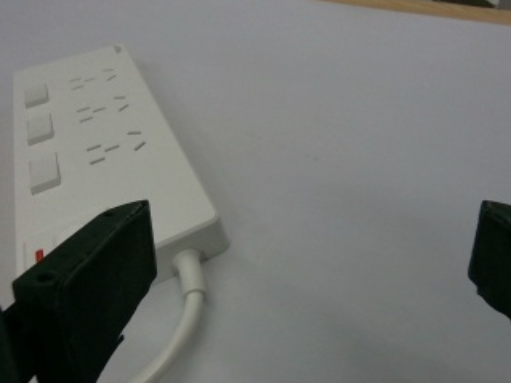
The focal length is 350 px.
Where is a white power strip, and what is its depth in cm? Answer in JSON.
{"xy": [100, 159], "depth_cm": 18.7}
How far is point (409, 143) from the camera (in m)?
0.217
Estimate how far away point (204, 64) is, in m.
0.302
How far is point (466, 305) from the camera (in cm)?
14.7
